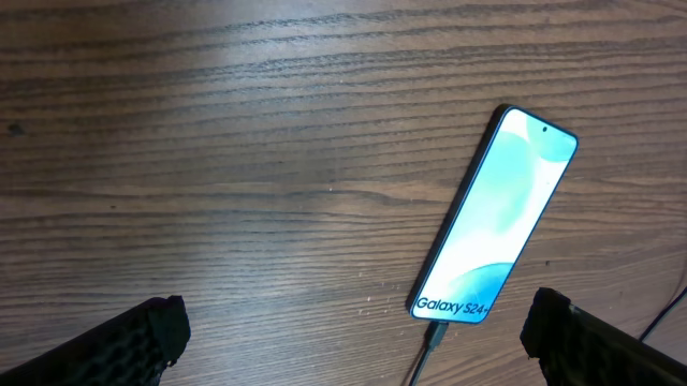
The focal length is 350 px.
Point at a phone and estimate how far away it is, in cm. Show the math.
Position in the image: (528, 148)
Opposite edges: (441, 319), (541, 119)
Apparent size = sqrt((541 - 441)^2 + (319 - 119)^2) = 224 px
True size: about 15.6 cm
Distance from the camera = focal length * true size / apparent size = 350 * 15.6 / 224 = 24.4 cm
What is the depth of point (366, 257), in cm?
22.5
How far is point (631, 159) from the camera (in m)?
0.282
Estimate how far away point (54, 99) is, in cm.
14.1
